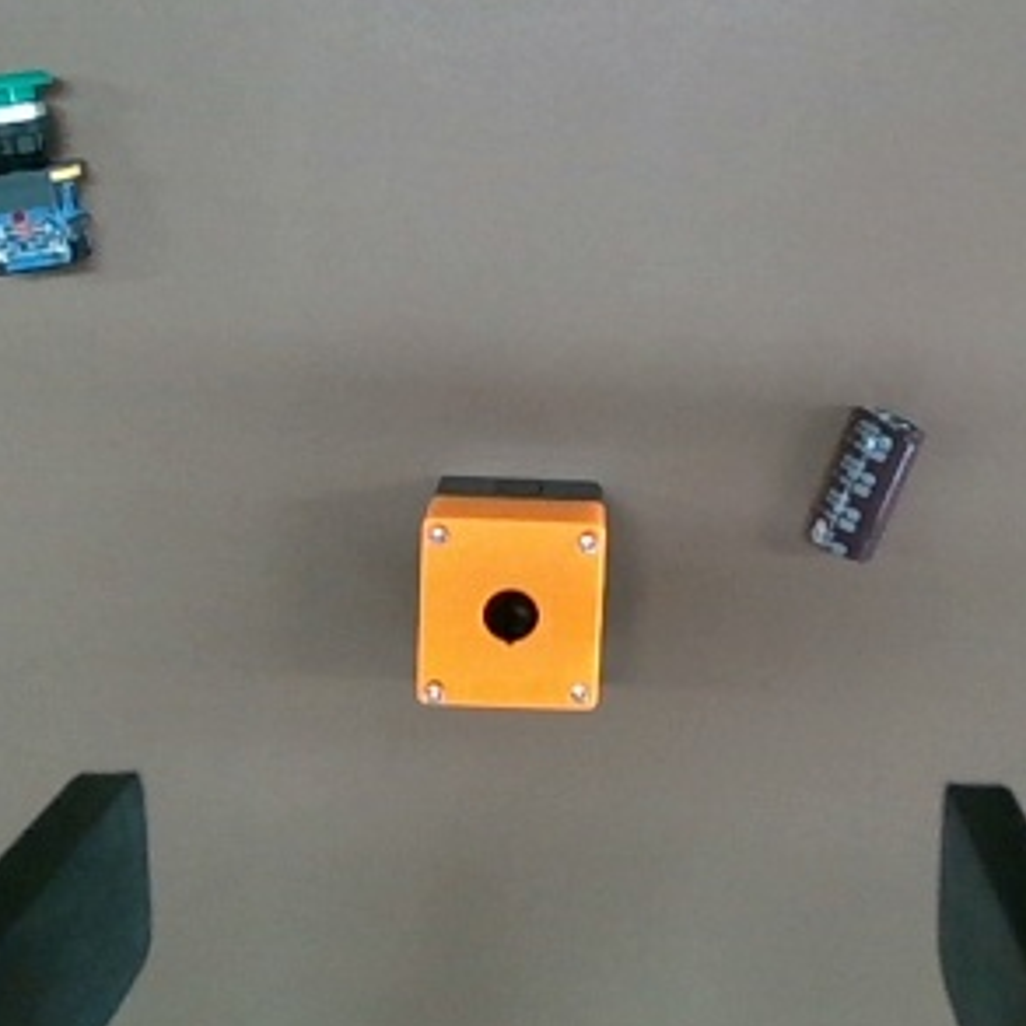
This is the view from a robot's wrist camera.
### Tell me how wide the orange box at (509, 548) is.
7.2 cm

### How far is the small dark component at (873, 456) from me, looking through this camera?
57.7 cm

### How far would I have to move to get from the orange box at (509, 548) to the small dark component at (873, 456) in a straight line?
15.9 cm

